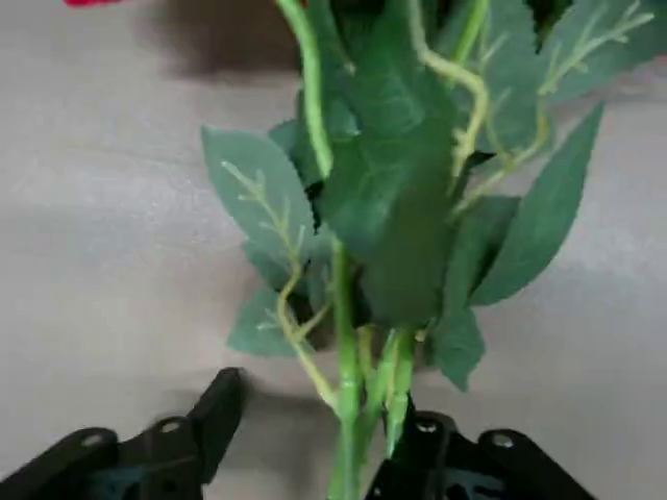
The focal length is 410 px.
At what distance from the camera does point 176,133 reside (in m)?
0.152

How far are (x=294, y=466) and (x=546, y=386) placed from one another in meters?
0.104

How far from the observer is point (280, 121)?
153 mm

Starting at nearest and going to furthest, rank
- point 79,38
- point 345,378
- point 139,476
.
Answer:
point 139,476 < point 345,378 < point 79,38

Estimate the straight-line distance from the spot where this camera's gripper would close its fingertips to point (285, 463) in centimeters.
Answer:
3.2

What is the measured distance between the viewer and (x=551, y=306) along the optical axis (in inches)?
6.21

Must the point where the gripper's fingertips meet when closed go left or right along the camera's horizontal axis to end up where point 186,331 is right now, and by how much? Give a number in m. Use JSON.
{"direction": "left", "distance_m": 0.049}

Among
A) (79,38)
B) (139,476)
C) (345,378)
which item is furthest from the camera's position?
(79,38)

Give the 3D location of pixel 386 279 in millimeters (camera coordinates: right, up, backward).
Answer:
(12, -6, -99)

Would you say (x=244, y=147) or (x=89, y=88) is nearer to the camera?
(x=244, y=147)

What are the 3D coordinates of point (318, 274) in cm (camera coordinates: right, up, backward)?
(-0.5, -0.6, -12.4)

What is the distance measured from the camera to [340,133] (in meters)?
0.104

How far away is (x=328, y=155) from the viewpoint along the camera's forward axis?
11.1cm

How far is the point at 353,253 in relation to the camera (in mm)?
100

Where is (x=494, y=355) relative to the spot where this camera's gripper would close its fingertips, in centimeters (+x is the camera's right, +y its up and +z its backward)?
(7.1, 1.1, -0.2)

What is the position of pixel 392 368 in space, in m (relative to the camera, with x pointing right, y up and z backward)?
(0.017, -0.033, -0.120)

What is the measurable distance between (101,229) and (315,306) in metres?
0.089

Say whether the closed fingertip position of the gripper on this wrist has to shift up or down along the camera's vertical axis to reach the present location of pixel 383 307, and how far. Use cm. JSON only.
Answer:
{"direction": "up", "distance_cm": 3.7}

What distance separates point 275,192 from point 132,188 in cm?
7.2

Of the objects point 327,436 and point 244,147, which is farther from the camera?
point 327,436

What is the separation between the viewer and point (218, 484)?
15.6 centimetres

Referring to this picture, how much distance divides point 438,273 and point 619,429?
124 millimetres

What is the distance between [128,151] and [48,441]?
0.378ft

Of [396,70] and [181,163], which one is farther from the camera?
[181,163]

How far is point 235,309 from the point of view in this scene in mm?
154

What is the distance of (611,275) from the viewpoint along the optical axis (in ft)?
0.519
